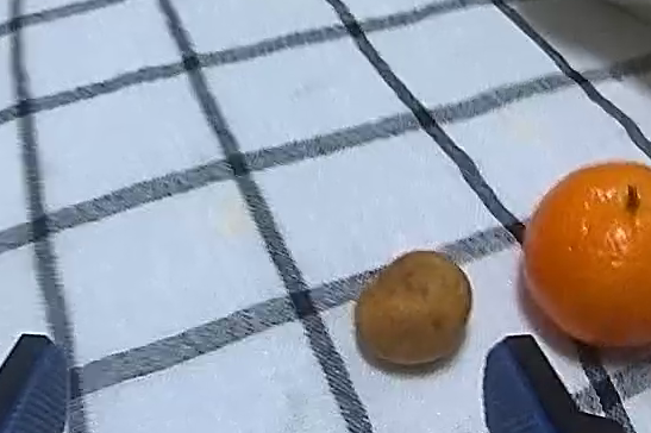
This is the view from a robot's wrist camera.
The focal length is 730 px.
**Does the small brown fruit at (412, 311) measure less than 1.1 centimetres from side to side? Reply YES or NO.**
NO

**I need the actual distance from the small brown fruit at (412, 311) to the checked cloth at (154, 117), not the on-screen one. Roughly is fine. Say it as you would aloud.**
eleven centimetres

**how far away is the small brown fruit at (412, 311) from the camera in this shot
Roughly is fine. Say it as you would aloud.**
sixteen centimetres

